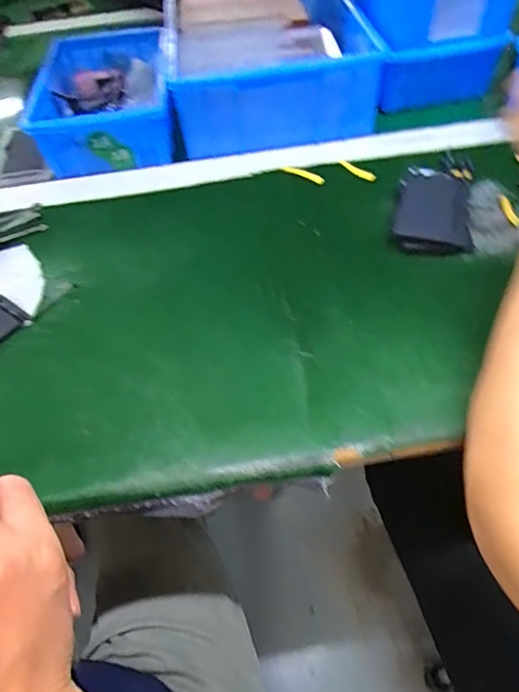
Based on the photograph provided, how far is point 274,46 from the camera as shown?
457 mm

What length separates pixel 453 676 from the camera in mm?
428

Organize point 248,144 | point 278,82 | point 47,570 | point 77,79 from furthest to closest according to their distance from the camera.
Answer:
point 77,79 > point 248,144 > point 278,82 > point 47,570

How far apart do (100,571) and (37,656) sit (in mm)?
373

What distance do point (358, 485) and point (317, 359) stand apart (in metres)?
0.643

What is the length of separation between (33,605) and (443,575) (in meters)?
0.422

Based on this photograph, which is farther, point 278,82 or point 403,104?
point 403,104

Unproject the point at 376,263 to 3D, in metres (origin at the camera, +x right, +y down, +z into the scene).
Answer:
(0.095, -0.068, 0.379)

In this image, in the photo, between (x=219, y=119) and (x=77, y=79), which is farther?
(x=77, y=79)

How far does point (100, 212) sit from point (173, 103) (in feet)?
0.404

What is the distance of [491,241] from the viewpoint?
38.9cm

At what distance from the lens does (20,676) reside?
0.455ft

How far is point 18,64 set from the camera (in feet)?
2.493

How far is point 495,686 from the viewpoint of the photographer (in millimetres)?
395

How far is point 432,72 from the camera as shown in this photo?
0.483m

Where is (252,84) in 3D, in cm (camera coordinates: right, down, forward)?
(-0.6, -23.3, 41.4)

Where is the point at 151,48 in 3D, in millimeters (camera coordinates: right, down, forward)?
(-135, -371, 579)

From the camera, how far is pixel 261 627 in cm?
86.1

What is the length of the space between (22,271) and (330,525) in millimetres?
728

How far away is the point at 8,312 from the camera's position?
0.368 meters

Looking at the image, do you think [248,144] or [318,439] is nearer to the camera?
[318,439]

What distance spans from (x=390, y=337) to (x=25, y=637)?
277 mm

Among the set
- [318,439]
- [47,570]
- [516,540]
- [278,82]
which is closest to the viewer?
[47,570]
